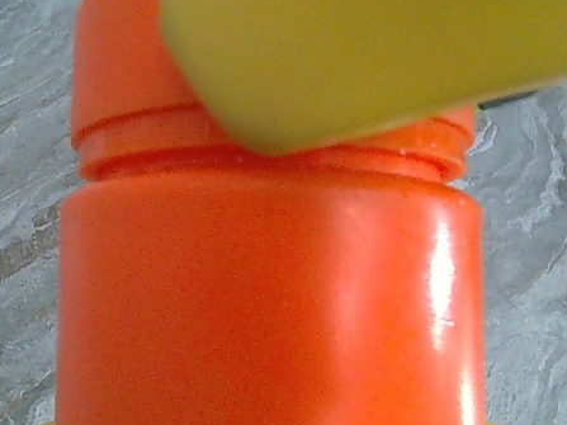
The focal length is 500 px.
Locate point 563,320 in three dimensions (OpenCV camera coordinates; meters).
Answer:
(0.208, 0.080, 0.371)

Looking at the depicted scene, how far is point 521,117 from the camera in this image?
0.52m

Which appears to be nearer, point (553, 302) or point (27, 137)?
point (553, 302)

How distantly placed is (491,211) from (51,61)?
43.9cm

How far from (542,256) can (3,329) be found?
1.338 feet

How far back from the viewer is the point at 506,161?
1.551 ft

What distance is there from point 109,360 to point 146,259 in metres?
0.01

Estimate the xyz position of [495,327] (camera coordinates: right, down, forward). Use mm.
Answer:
(153, 84, 361)

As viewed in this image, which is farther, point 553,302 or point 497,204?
point 497,204

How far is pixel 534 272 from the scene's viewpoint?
39.6 centimetres

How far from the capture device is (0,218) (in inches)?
14.67

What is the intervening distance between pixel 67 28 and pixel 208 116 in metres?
0.56

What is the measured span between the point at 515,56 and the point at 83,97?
4.3cm

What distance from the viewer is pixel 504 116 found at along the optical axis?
51.4 centimetres

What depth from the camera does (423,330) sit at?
5.0 centimetres

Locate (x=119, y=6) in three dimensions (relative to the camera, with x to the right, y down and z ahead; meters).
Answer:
(-0.017, -0.021, 0.051)

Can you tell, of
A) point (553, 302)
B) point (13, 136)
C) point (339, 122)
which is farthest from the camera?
point (13, 136)

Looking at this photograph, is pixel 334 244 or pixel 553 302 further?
pixel 553 302

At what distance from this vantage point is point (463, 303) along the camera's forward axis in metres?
0.05

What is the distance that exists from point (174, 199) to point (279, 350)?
17mm

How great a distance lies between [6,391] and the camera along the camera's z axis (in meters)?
0.29

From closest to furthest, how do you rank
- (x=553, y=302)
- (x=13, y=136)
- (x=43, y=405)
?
(x=43, y=405) < (x=553, y=302) < (x=13, y=136)

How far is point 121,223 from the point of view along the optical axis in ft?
0.16
